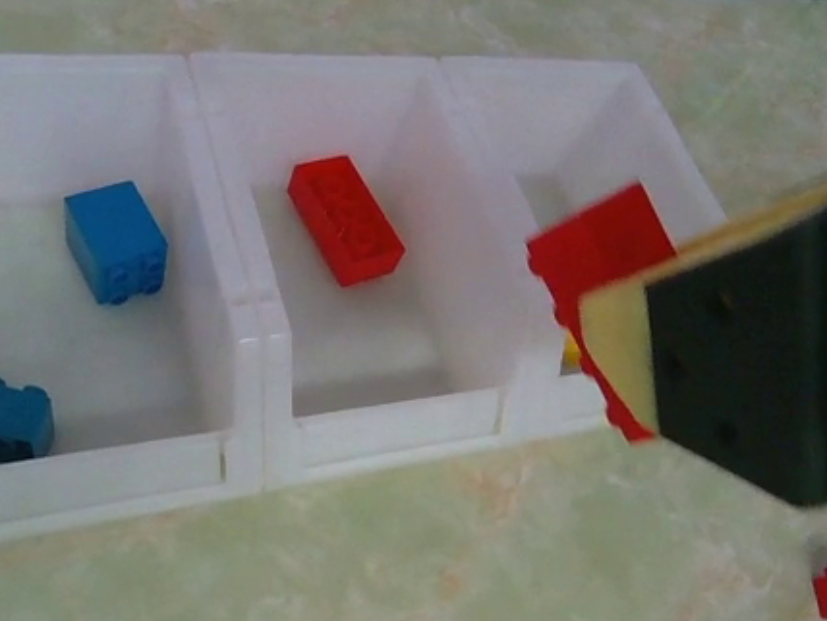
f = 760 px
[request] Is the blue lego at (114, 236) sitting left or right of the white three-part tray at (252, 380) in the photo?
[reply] Left
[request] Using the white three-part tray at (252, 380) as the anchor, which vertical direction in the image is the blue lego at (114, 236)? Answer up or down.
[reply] Up
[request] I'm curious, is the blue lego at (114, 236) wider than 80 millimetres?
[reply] No
